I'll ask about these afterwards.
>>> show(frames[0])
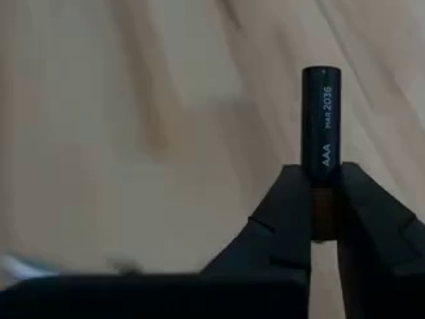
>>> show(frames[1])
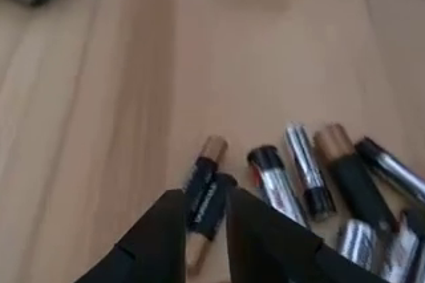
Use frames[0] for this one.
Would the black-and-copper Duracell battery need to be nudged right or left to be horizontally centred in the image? left
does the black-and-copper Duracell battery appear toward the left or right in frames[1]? right
